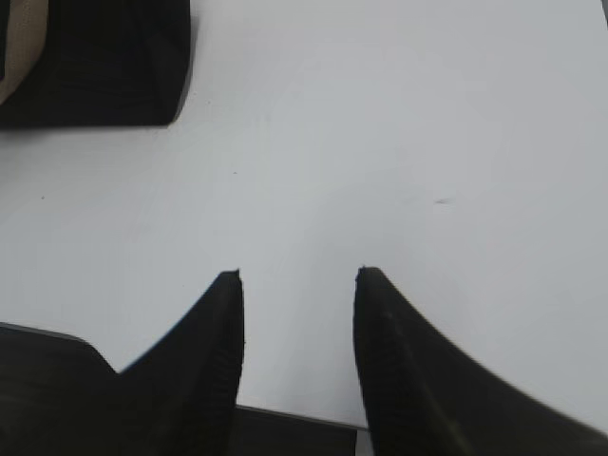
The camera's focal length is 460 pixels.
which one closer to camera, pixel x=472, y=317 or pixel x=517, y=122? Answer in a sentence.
Comparing pixel x=472, y=317 with pixel x=517, y=122, the nearer to the camera is pixel x=472, y=317.

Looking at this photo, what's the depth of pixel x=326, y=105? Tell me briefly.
The photo places pixel x=326, y=105 at a depth of 408 mm.

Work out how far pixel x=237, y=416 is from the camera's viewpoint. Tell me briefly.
Pixel x=237, y=416 lies at roughly 296 mm from the camera.

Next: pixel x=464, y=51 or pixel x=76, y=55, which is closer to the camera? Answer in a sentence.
From the camera's viewpoint, the closer of pixel x=464, y=51 and pixel x=76, y=55 is pixel x=76, y=55.

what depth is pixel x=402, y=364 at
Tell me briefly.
The z-distance from the camera to pixel x=402, y=364 is 79 mm.

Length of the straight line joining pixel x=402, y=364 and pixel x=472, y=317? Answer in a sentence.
The segment joining pixel x=402, y=364 and pixel x=472, y=317 has a length of 256 mm.

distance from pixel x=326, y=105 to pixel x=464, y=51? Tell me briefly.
The estimated distance from pixel x=464, y=51 to pixel x=326, y=105 is 139 mm.

